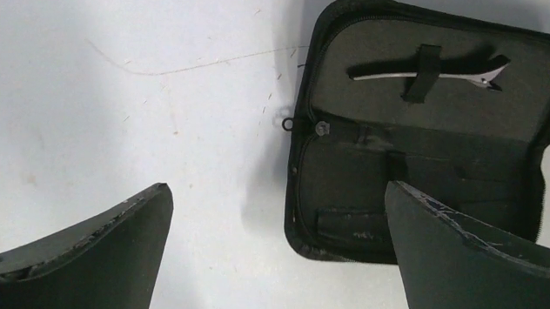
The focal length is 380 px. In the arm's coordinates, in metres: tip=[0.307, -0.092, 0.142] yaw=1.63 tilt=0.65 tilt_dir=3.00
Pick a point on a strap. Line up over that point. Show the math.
Strap: at (429, 52)
Where the gripper would land: (253, 128)
Offset right in the image ~ 0.122 m
Offset up in the image ~ 0.054 m
Image right, in the arm's axes = (cos(yaw), sin(yaw)) = (cos(1.63), sin(1.63)) = (-0.059, 0.998)
Image up, in the arm's axes = (-sin(yaw), cos(yaw)) = (-0.998, -0.059)
Move = offset right * image right + offset up * image up = 0.122 * (-0.059, 0.998) + 0.054 * (-0.998, -0.059) = (-0.061, 0.119) m
Target = tip + move = (0.307, -0.092) + (-0.061, 0.119) = (0.246, 0.027) m
Distance to move = sqrt((-0.061)**2 + 0.119**2) = 0.134 m
Lined up to begin with (within 0.02 m)? 0.134 >= 0.02, so no
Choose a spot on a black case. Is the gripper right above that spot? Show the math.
Black case: at (437, 132)
Where the gripper would land: (253, 128)
Offset right in the image ~ 0.143 m
Offset up in the image ~ -0.007 m
Image right, in the arm's axes = (cos(yaw), sin(yaw)) = (cos(1.63), sin(1.63)) = (-0.059, 0.998)
Image up, in the arm's axes = (-sin(yaw), cos(yaw)) = (-0.998, -0.059)
Move = offset right * image right + offset up * image up = 0.143 * (-0.059, 0.998) + (-0.007) * (-0.998, -0.059) = (-0.001, 0.143) m
Target = tip + move = (0.307, -0.092) + (-0.001, 0.143) = (0.306, 0.051) m
Distance to move = sqrt((-0.001)**2 + 0.143**2) = 0.143 m
Lined up (within 0.02 m)? 0.143 >= 0.02, so no
